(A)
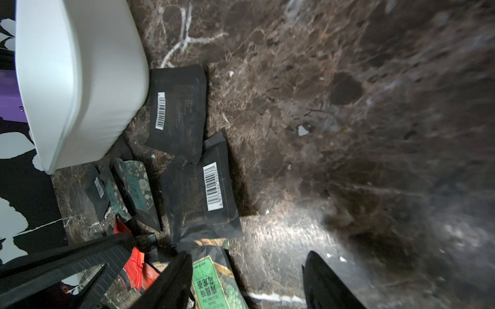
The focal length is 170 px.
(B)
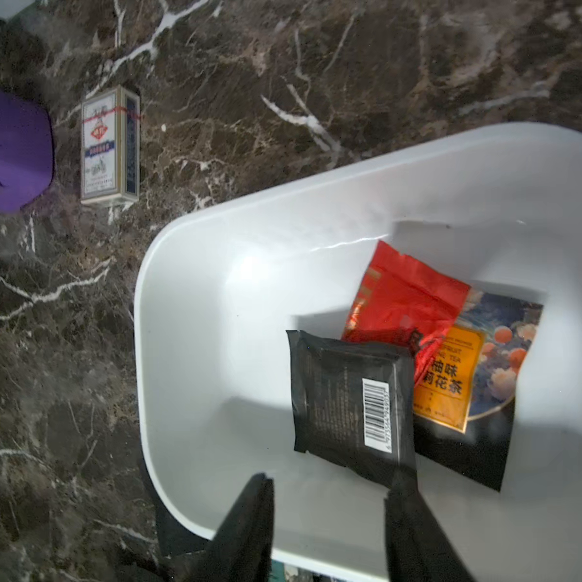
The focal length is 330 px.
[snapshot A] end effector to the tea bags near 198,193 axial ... 6.5 cm
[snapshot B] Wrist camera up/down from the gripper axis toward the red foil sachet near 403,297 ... Up
